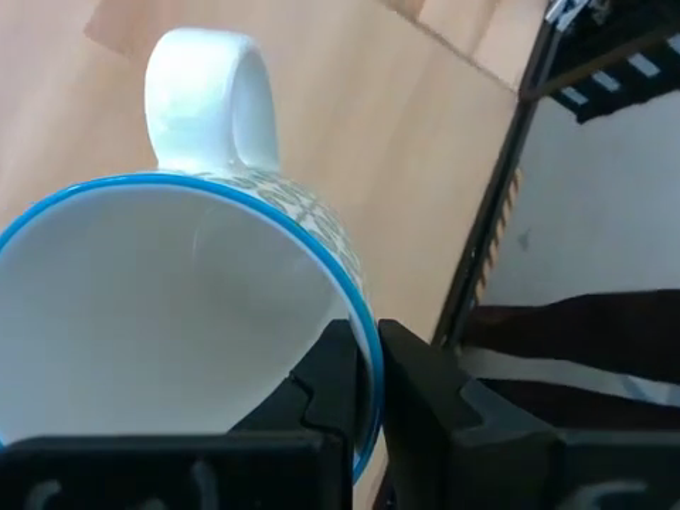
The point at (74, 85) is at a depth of 25 cm.
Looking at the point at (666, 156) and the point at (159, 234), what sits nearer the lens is the point at (159, 234).
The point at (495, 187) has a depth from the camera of 34 cm.
